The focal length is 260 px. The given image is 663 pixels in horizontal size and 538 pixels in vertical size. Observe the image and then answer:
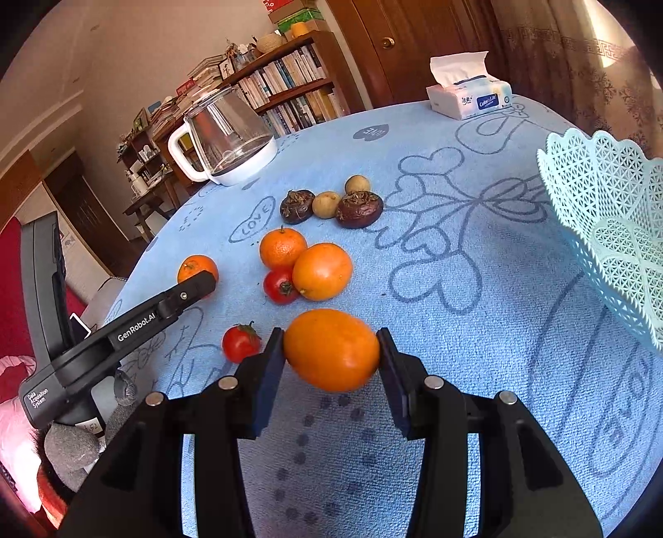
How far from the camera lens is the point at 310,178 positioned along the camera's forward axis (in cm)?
31.7

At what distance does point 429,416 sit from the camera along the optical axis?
0.06 m

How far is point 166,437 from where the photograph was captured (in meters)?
0.05

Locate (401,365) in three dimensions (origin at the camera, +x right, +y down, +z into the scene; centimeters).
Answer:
(2.6, 3.4, 8.5)

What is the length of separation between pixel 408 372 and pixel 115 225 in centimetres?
509.6

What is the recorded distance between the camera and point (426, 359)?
0.12 m

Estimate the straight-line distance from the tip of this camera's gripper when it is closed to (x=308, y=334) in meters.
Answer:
0.03

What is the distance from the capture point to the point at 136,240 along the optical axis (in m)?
3.39

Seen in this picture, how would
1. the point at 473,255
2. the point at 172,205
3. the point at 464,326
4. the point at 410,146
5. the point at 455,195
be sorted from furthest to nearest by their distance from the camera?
the point at 172,205
the point at 410,146
the point at 455,195
the point at 473,255
the point at 464,326

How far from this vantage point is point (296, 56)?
93.0 cm

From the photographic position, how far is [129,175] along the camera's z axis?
2140 millimetres

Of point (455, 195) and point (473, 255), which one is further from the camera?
point (455, 195)

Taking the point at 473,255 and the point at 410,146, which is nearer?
the point at 473,255

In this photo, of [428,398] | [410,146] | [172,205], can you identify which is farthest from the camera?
[172,205]

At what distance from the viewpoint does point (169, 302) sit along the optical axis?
12.3cm

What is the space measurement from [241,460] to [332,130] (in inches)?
19.88

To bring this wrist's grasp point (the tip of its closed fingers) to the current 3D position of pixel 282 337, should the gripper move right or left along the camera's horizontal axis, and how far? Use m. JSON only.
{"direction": "left", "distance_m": 0.022}

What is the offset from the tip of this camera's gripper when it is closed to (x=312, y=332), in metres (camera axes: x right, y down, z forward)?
(-0.008, -0.011, -0.025)

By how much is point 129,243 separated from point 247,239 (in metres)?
4.73

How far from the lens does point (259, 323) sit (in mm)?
188

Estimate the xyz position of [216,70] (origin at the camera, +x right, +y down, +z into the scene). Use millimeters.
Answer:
(-662, -1179, 1040)

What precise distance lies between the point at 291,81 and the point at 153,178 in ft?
5.54

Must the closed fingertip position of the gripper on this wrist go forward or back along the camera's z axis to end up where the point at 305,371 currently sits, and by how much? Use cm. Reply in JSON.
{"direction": "back", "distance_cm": 2.9}

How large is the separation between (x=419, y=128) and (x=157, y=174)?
2463 mm

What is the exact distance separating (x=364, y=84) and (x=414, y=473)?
150.7cm

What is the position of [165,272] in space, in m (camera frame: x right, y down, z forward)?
(-0.238, 0.002, 0.316)

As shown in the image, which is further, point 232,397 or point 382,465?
point 382,465
